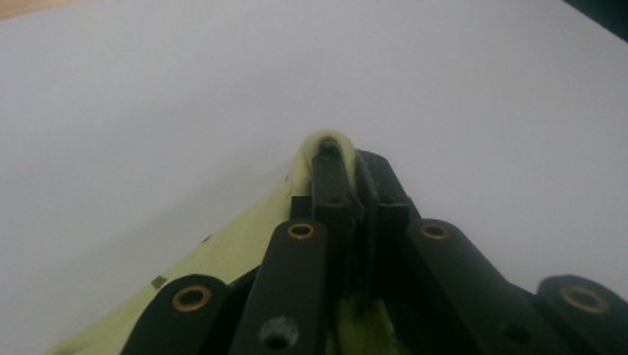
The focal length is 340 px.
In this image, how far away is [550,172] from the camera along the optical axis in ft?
0.578

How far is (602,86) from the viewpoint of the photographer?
0.707 ft

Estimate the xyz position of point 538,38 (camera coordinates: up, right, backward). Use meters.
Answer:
(0.096, 0.155, -0.231)

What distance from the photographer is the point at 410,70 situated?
0.198 metres

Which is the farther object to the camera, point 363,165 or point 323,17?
point 323,17

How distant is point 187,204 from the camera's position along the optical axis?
5.51 inches

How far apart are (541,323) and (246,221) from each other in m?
0.094

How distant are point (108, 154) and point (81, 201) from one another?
0.075 ft

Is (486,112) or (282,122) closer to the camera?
(282,122)

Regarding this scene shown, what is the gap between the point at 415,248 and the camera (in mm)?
71

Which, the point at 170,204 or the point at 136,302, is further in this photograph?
the point at 170,204

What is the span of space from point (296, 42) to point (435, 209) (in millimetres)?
121

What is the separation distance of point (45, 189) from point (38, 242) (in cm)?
2.3

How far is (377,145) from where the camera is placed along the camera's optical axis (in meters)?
0.169

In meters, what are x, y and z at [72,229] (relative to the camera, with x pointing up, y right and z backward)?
(-0.020, -0.093, -0.128)

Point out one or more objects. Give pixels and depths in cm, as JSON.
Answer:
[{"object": "green cloth", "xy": [215, 260], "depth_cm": 11.1}]

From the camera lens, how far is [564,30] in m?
0.240

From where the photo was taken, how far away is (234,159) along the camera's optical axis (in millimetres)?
153
